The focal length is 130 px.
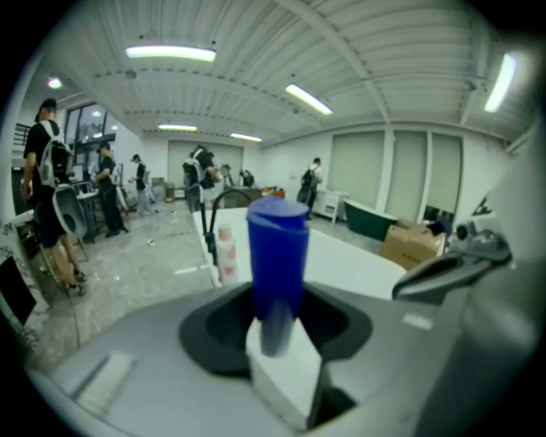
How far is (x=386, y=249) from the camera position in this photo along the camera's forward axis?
143.6 cm

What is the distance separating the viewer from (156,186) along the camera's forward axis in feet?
12.654

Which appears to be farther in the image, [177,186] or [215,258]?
[177,186]

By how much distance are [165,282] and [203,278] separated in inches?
14.69

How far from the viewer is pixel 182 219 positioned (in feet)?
7.993

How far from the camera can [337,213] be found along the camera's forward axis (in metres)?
3.147

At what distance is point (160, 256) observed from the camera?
1215 mm

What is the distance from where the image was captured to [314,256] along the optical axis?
58.8 cm

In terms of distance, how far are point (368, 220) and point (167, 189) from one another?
653.3 centimetres

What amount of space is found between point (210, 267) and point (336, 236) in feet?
7.992

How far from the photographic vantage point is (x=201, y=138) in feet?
14.659

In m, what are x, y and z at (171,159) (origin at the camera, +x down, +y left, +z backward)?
(-2.405, 4.182, -4.153)

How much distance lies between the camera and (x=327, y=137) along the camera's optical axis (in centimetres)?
348.9

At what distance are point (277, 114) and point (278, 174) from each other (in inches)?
100.31

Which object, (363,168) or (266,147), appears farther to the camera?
(266,147)

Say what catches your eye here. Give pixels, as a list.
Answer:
- blue bottle (277, 255)

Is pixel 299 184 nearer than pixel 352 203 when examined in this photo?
No

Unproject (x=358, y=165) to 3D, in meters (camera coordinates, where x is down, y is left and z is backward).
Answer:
(-1.409, -2.260, -2.917)
